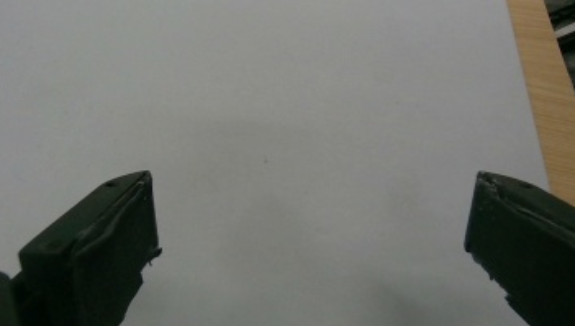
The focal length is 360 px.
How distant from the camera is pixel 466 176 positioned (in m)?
0.152

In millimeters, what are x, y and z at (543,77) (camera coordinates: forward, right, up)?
(211, 150, 50)

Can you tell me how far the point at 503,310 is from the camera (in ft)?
0.395

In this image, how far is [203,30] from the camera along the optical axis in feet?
0.665

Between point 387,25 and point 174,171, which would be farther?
point 387,25

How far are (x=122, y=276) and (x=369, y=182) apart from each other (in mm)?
102

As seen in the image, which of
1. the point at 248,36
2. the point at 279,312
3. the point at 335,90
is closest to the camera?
the point at 279,312

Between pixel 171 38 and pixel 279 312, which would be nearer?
pixel 279 312

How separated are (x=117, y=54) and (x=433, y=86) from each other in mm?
167

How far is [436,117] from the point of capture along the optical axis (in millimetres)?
171

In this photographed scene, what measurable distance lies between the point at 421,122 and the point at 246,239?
0.099 meters

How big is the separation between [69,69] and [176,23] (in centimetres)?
6.3

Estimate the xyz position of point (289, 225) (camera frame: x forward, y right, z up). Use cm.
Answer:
(13.5, 0.0, -2.4)

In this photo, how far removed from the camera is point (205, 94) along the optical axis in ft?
0.569

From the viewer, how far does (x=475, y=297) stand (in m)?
0.122

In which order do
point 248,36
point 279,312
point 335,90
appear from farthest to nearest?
point 248,36
point 335,90
point 279,312

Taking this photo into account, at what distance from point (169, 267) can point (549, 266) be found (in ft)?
0.354

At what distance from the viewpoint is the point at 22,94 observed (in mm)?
170

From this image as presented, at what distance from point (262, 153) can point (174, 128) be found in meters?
0.042

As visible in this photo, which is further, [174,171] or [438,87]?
[438,87]

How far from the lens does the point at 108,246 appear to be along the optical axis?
0.223 ft

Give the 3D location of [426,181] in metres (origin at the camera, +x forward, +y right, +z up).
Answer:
(0.149, 0.058, -0.008)

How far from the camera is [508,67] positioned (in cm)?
19.4
